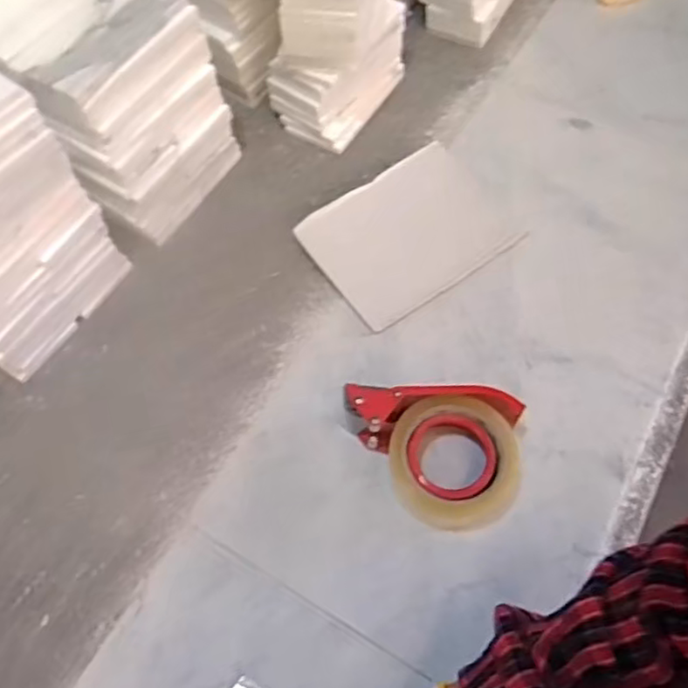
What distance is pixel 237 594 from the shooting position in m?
0.525

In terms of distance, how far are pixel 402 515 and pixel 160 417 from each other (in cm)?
23.6

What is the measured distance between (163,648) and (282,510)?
0.449 feet

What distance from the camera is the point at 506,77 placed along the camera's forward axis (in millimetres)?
806

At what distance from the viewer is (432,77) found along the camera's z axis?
812mm

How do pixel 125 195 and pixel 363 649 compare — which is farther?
pixel 125 195

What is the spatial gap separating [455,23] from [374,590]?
0.679m

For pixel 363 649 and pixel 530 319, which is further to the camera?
pixel 530 319

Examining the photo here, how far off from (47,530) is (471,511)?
35.6 centimetres

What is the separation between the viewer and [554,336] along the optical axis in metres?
0.629

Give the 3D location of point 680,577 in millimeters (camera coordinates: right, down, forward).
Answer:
(178, 124, 350)

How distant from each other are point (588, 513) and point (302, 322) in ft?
1.018

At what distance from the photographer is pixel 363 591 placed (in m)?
0.522

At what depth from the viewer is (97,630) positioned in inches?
20.51

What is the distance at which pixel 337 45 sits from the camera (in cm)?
64.9

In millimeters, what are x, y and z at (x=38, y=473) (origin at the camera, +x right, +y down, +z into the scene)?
(-269, 114, 582)

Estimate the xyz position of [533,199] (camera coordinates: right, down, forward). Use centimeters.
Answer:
(20.2, -15.4, 70.5)

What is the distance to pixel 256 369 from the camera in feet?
2.065

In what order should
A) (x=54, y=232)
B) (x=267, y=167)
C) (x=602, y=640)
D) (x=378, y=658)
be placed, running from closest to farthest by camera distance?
(x=602, y=640), (x=378, y=658), (x=54, y=232), (x=267, y=167)

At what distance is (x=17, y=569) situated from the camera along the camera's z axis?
1.788 ft

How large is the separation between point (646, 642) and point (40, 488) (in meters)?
0.482

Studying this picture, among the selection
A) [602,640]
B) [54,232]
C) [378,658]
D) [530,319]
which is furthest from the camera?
[530,319]
